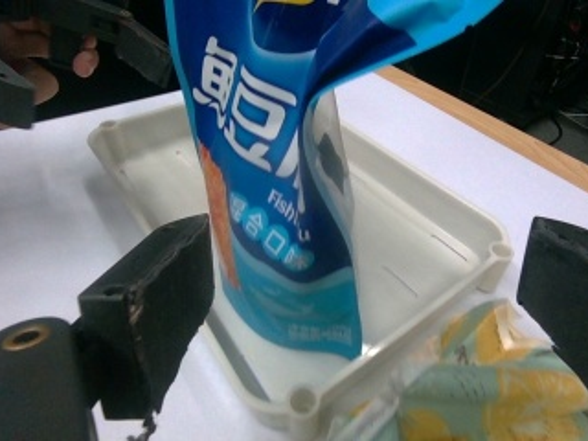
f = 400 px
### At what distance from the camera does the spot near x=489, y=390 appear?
13.9 cm

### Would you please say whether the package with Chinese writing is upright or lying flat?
Upright

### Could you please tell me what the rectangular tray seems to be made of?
It seems to be made of plastic.

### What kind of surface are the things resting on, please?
They are on a white tabletop with a wood-coloured edge.

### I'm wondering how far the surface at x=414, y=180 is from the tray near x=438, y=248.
5.9 cm

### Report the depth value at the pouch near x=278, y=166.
17.2 cm

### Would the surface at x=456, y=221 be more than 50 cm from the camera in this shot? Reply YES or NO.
NO

